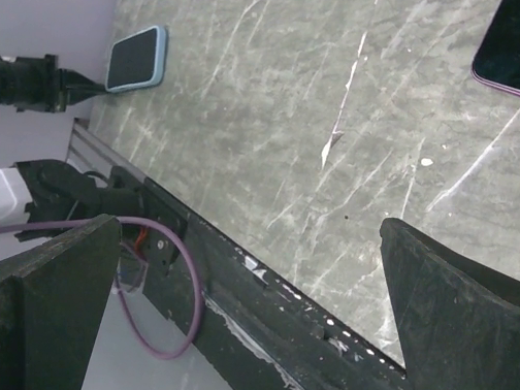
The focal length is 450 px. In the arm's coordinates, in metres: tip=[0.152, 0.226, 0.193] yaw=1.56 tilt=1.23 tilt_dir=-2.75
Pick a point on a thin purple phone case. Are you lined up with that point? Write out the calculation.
Thin purple phone case: at (510, 90)
Going straight down, the gripper lands at: (481, 235)
Gap right in the picture ≈ 0.026 m
Gap up in the picture ≈ 0.084 m
Picture right, in the arm's axes = (cos(yaw), sin(yaw)) = (cos(1.56), sin(1.56)) = (0.011, 1.000)
Picture up, in the arm's axes = (-sin(yaw), cos(yaw)) = (-1.000, 0.011)
Move = gap right × picture right + gap up × picture up = 0.026 × (0.011, 1.000) + 0.084 × (-1.000, 0.011) = (-0.084, 0.027) m
New position = tip + move = (0.152, 0.226) + (-0.084, 0.027) = (0.068, 0.253) m
Distance to move = √((-0.084)² + 0.027²) = 0.088 m
Lined up (within 0.02 m)? 0.088 ≥ 0.02, so no
